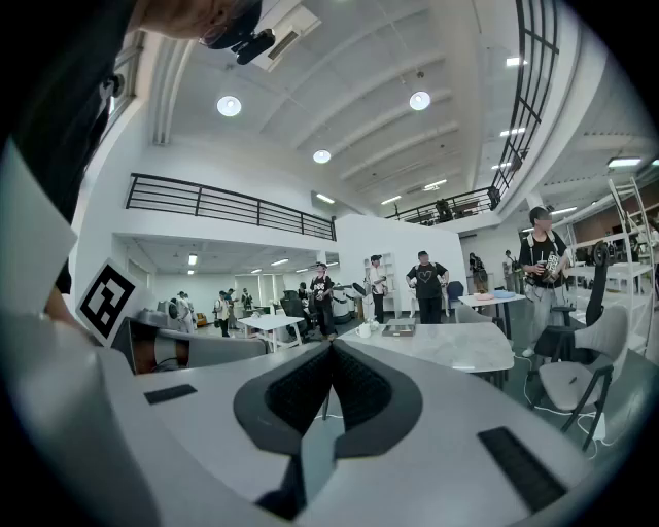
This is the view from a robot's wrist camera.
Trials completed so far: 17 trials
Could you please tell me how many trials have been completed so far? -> 17 trials
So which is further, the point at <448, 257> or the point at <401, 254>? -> the point at <401, 254>
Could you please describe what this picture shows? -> A wide fisheye view from a gripper shows a bright, high-ceilinged white room with tables, chairs, several people standing around, and a railed upper level.
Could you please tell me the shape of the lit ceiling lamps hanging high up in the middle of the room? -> The hanging ceiling lamps look round.
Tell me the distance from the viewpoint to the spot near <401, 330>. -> 1.10 meters
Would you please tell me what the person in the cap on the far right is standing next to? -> The person is standing next to a chair.
